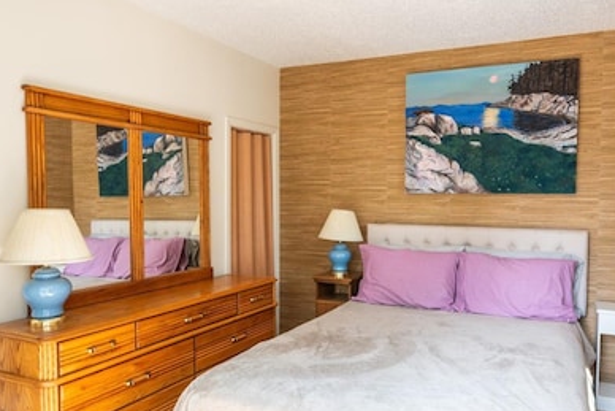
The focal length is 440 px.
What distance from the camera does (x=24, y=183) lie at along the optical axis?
2.51 meters

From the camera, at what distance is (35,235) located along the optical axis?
2228 millimetres

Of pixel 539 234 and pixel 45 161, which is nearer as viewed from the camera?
pixel 45 161

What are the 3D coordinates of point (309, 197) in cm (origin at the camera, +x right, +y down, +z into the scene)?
(5, -8, 429)

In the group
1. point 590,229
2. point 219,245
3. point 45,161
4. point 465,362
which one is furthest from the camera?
point 219,245

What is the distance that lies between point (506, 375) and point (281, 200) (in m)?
2.92

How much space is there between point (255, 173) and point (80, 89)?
66.6 inches

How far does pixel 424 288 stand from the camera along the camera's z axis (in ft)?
10.3

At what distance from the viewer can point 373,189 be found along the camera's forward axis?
3962 mm

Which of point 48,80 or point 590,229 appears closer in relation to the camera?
point 48,80

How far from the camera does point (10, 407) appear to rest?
223 cm

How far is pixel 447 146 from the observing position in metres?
3.56

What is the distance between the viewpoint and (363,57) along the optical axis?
3.93 metres

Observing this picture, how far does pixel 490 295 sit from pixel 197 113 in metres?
2.59

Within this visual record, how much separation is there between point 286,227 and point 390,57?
6.26 feet

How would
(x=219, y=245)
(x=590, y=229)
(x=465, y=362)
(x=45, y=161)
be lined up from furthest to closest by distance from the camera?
(x=219, y=245), (x=590, y=229), (x=45, y=161), (x=465, y=362)

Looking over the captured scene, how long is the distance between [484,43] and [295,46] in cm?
157

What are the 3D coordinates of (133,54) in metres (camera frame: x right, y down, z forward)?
(-1.12, -1.00, 3.04)

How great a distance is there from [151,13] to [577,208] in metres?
3.40

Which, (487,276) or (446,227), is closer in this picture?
(487,276)

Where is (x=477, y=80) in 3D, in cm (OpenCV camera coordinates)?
(141, -103, 341)

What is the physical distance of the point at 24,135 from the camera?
250cm

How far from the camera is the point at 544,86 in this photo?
3164mm
